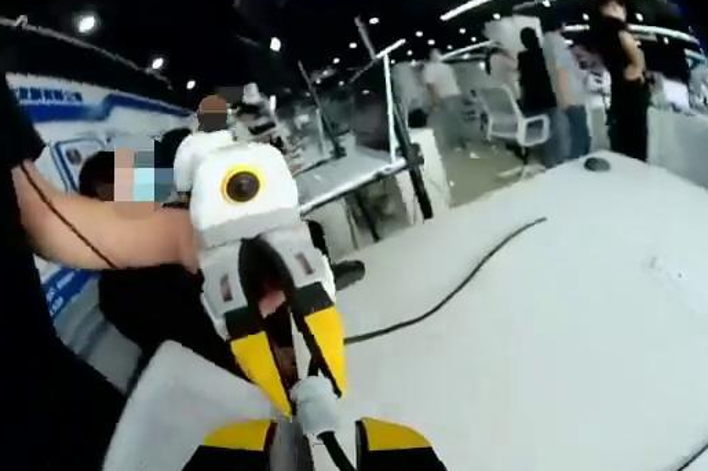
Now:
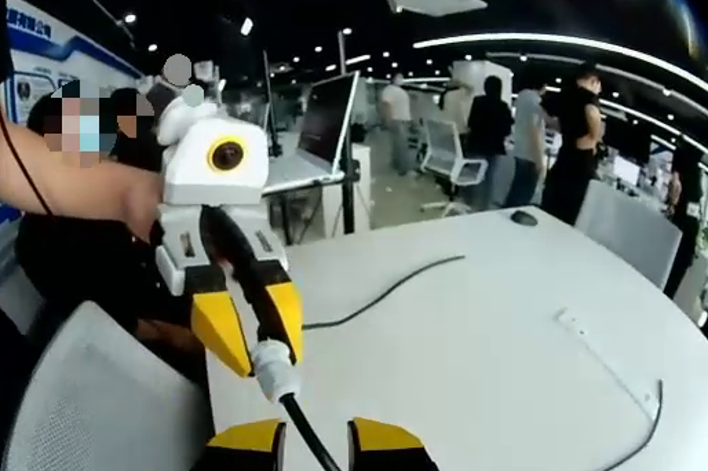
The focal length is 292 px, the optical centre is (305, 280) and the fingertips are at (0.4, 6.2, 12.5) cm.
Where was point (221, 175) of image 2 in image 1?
[242, 208]
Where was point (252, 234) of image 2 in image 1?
[292, 259]
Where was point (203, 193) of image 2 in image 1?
[232, 229]
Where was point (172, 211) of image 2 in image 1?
[211, 254]
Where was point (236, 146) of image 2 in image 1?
[249, 175]
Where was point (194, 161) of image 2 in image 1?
[212, 201]
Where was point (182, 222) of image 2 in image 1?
[221, 263]
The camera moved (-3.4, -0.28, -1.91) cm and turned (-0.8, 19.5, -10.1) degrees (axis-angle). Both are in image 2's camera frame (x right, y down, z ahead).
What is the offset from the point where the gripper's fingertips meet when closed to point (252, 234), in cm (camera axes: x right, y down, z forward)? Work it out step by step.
Same point in image 1: (292, 259)
Lens distortion: small
Without the rotation = (292, 259) rotated by (0.8, -19.5, 10.1) degrees = (192, 242)
Shift in x = 192 − 252 = -60 px
Pixels from centre = 192 − 305 = -113 px
Depth = (focal length × move right − pixels from centre × move ahead) / shift = (292 × (-3.4) − (-113) × (-1.91)) / (-60) = (-992.8 − 215.83) / (-60) = -1208.63 / (-60) = 20.1 cm
Right of the camera = (x − centre x) × depth / focal length = (252 − 305) × 20.1 / 292 = -3.6 cm
Down from the camera = (y − centre y) × depth / focal length = (234 − 280) × 20.1 / 292 = -3.2 cm
Offset = (right, down, depth) − fingertips = (-3.6, -3.2, 20.1) − (0.4, 6.2, 12.5) = (-4.0, -9.4, 7.6) cm
Between the fingers? no
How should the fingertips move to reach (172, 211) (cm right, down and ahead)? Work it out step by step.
Same point in image 1: (211, 254)
Lens distortion: significant, but it mostly cancels in the depth
Without the rotation = (211, 254) rotated by (0.8, -19.5, 10.1) degrees = (91, 215)
Shift in x = 91 − 172 = -81 px
Pixels from centre = 91 − 305 = -214 px
Depth = (focal length × move right − pixels from centre × move ahead) / shift = (292 × (-3.4) − (-214) × (-1.91)) / (-81) = (-992.8 − 408.74) / (-81) = -1401.54 / (-81) = 17.3 cm
Right of the camera ≈ -8.6 cm
Down from the camera ≈ -4.5 cm
Offset = (right, down, depth) − fingertips = (-8.6, -4.5, 17.3) − (0.4, 6.2, 12.5) = (-9.0, -10.7, 4.8) cm
Between the fingers? no
